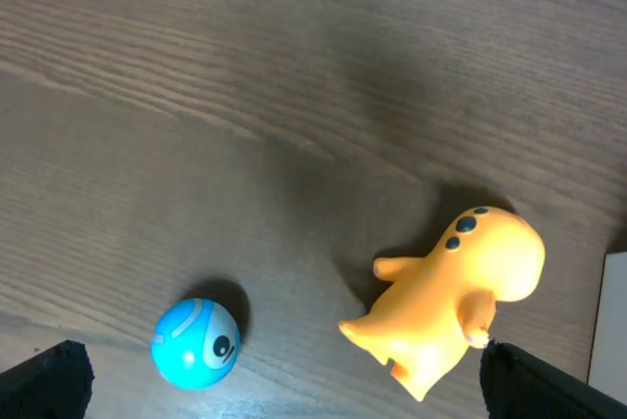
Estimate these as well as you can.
> Sweeping the gripper from the image's right edge toward its left edge, which object does it meet first, the blue ball or the yellow dinosaur toy?
The yellow dinosaur toy
> To tow the yellow dinosaur toy closer to the centre of the photo, which side of it should the rope be tied to, right or left?
Left
> For the slowest grab of the blue ball, should the gripper parked at the right or left edge of the picture be used?
Right
